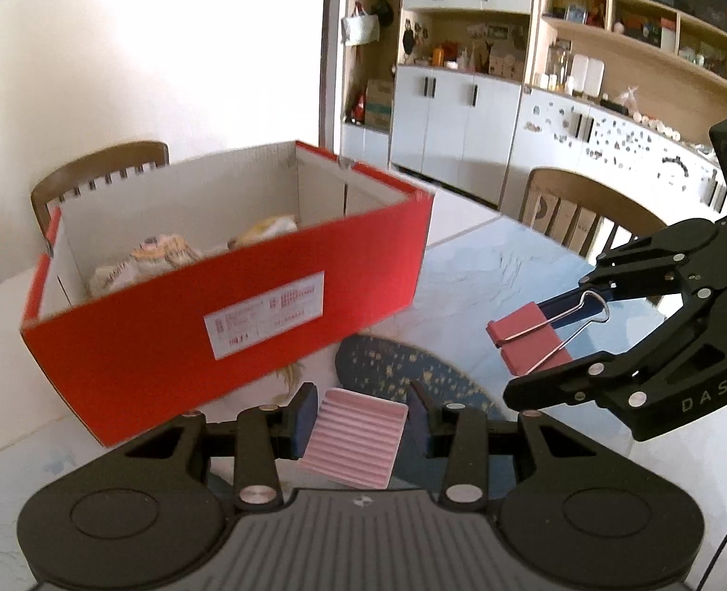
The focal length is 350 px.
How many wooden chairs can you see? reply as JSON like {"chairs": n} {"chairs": 2}
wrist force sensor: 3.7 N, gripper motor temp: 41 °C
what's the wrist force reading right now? 3.7 N
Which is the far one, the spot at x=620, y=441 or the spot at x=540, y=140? The spot at x=540, y=140
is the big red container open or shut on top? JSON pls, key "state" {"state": "open"}
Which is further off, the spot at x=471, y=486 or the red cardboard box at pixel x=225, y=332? The red cardboard box at pixel x=225, y=332
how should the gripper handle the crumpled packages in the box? Close gently around the middle of one package and lift straight up so it clears the walls.
